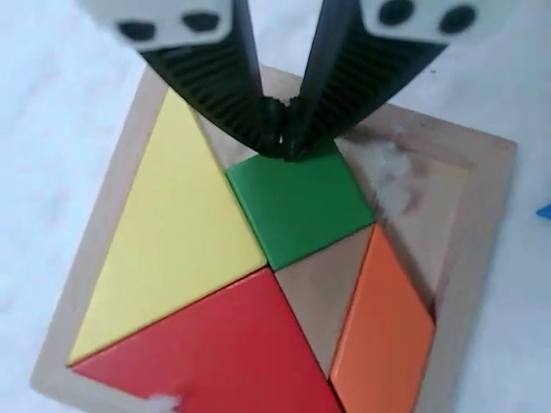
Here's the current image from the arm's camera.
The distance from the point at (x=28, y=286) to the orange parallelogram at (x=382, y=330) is 4.4 inches.
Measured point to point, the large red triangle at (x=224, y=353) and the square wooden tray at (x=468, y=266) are 2.9 inches apart.
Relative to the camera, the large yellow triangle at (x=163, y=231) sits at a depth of 4.7 inches.
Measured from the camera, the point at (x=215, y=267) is 4.6 inches away.
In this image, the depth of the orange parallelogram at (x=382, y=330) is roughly 4.3 inches.
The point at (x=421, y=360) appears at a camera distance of 4.3 inches.
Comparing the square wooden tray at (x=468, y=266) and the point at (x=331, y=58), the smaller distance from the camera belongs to the point at (x=331, y=58).
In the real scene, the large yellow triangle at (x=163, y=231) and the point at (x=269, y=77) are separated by 2.4 inches, point to point.
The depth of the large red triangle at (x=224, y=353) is 4.4 inches.
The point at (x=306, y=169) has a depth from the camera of 4.7 inches.
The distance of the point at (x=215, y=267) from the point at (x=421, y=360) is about 2.5 inches.
